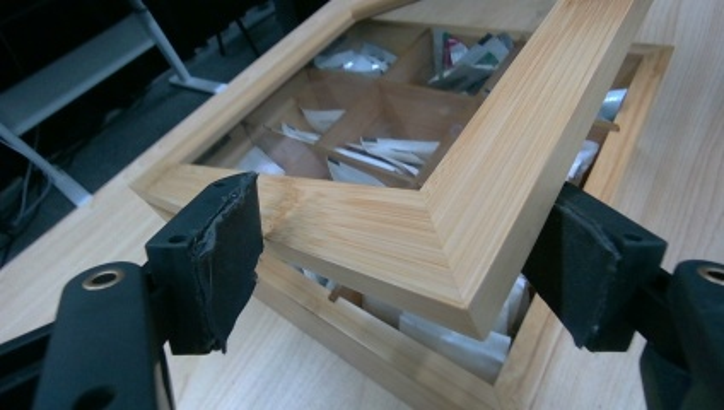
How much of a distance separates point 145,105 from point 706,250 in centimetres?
226.3

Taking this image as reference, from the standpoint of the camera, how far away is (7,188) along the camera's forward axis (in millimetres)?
1667

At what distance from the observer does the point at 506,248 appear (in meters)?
0.066

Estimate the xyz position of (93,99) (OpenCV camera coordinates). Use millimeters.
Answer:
(-1361, -533, 1859)

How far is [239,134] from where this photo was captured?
0.830 ft

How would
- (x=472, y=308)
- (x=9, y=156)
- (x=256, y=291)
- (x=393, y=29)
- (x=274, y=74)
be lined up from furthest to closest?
(x=9, y=156) > (x=393, y=29) > (x=274, y=74) > (x=256, y=291) > (x=472, y=308)

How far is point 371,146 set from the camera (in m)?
0.226

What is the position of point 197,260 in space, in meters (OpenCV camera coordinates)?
(-0.028, 0.009, 0.063)

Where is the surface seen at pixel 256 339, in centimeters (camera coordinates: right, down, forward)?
(-6.6, 8.4, 23.2)

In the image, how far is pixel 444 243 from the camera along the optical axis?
0.071 metres

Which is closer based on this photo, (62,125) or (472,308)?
(472,308)

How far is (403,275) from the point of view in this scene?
0.070 m

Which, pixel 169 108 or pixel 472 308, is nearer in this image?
pixel 472 308

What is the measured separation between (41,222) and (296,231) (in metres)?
1.894

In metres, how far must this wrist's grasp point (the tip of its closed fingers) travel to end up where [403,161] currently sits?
0.103

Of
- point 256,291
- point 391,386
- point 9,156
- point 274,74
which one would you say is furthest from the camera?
point 9,156

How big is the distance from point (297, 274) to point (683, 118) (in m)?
0.295

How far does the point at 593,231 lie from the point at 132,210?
0.377 metres

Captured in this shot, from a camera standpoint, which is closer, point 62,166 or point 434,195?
point 434,195

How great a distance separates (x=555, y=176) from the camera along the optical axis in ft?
0.250

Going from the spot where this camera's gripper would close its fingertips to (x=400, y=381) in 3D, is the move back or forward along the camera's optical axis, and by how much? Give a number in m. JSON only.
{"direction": "forward", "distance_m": 0.042}

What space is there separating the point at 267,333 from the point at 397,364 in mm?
126

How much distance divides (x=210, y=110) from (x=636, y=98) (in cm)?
40.0

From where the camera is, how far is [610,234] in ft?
0.202

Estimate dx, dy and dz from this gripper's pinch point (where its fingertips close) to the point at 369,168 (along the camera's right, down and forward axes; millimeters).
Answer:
(-6, -21, 84)

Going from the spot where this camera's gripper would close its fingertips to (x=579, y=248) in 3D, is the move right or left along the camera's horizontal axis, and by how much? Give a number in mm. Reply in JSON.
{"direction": "right", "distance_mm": 30}

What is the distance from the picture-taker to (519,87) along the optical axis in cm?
9.7
